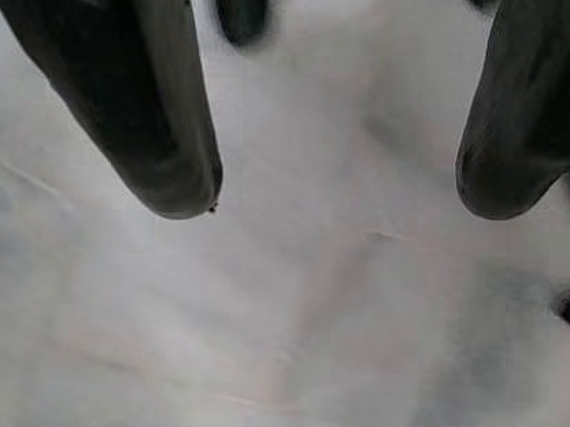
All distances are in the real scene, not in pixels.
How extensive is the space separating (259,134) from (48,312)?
1.004ft

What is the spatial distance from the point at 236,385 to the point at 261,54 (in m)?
0.38

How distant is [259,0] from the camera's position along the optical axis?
58.0 cm

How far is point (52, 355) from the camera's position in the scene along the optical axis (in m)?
0.62

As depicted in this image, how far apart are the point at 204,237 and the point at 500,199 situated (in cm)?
54.4

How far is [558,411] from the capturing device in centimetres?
72.1

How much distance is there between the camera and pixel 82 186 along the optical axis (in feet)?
2.00

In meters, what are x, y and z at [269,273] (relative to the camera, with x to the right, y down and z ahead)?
(-0.018, 0.070, 0.630)

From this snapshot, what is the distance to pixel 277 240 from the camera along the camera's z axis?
62.9 cm

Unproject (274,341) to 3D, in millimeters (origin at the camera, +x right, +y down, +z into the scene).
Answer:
(-12, 152, 638)

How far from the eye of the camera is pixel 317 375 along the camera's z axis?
0.65 meters

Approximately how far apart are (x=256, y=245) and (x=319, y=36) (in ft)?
0.81

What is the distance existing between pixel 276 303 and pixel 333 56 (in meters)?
0.29

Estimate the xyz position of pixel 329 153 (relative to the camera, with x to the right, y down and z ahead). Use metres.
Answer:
(0.052, -0.069, 0.628)

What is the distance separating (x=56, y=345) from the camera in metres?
0.61

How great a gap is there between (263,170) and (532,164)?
0.55 m

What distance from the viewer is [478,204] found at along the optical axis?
99 mm

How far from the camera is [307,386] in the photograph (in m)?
0.65
